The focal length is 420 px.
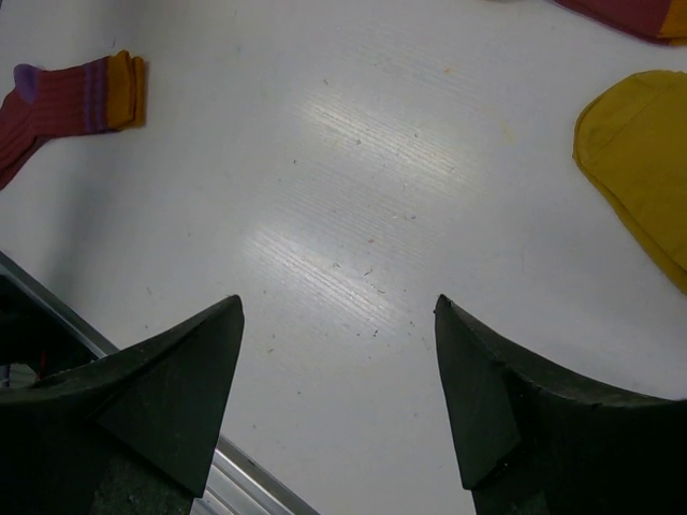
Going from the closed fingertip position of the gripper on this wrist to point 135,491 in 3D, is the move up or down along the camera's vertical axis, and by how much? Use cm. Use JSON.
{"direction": "down", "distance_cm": 2.6}

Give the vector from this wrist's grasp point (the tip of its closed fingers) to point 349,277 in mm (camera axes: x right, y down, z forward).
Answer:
(3, 1, 223)

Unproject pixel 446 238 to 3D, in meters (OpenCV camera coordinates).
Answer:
(0.075, -0.013, 0.340)

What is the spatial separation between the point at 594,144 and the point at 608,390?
27.2 centimetres

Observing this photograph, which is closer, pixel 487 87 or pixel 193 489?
pixel 193 489

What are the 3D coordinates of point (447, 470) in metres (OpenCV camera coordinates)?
(0.078, 0.177, 0.344)

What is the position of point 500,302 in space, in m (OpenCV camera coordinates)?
(0.114, 0.036, 0.325)

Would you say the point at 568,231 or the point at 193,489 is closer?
the point at 193,489

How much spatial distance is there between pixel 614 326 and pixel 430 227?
0.150 metres

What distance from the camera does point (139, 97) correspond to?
17.71 inches

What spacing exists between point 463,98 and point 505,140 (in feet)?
0.156

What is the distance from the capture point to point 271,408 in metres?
0.407

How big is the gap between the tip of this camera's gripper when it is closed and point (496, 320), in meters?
0.215

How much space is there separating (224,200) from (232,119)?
79mm

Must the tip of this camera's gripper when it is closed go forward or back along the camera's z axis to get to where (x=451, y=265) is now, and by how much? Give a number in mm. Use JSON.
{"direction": "forward", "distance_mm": 189}

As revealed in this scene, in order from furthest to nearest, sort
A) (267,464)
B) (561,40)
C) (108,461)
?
1. (267,464)
2. (561,40)
3. (108,461)

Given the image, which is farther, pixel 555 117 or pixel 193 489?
pixel 555 117

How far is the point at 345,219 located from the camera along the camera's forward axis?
37.2cm

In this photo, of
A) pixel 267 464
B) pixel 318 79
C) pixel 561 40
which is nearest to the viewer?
pixel 561 40

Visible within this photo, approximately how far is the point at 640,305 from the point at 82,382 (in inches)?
12.97

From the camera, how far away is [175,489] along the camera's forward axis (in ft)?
0.309

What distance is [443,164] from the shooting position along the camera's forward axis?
339mm

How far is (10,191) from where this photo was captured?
549mm

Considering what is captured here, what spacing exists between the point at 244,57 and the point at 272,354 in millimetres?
289

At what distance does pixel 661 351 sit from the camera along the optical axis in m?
0.286

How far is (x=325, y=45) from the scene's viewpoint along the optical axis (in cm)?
37.5

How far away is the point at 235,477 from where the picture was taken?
0.423 m
